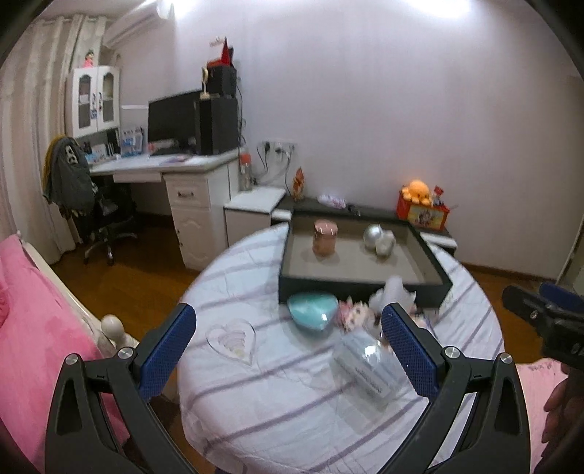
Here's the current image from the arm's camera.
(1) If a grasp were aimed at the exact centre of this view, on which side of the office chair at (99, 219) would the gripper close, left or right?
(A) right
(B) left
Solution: A
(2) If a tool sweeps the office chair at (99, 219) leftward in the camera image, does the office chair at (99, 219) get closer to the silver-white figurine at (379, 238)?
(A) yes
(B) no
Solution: B
